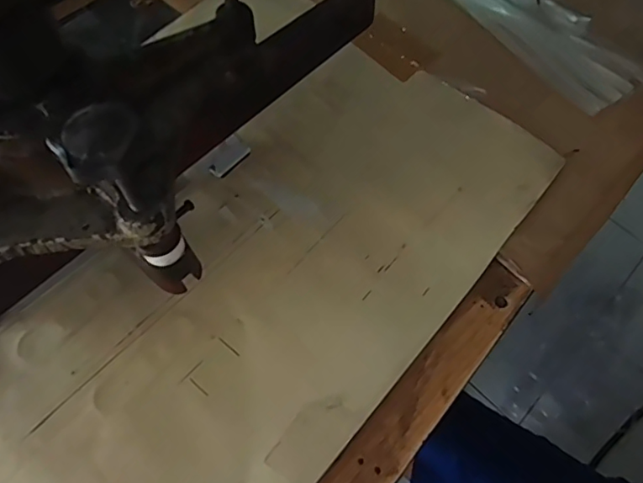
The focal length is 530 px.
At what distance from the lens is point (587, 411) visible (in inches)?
44.61

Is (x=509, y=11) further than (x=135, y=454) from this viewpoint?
Yes

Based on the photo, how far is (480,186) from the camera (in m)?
0.375

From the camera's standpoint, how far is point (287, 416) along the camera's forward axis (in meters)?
0.318

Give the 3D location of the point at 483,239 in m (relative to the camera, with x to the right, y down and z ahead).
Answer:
(0.112, -0.002, 0.362)

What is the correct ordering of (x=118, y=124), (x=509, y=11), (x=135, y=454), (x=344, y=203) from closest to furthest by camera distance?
(x=118, y=124)
(x=135, y=454)
(x=344, y=203)
(x=509, y=11)

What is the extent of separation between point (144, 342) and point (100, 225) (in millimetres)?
104

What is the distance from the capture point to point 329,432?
0.314 m

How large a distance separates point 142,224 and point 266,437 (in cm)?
14.3

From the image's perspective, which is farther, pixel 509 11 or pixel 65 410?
pixel 509 11

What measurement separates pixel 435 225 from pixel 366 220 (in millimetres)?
49

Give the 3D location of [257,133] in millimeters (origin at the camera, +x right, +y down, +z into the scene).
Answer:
(-48, -82, 402)

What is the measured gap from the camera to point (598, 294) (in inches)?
48.21

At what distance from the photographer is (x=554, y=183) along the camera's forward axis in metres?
0.377

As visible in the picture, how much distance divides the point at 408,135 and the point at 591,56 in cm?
17.5

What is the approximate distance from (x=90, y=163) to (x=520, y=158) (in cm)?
29.9

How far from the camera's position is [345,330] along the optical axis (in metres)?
0.338

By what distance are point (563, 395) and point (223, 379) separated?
1.030m

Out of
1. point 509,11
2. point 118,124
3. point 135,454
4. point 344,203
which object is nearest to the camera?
point 118,124

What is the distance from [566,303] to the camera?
1211mm

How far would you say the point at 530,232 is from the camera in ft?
1.187

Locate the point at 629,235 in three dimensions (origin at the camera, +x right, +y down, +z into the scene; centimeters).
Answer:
(77.4, -1.6, 129.7)
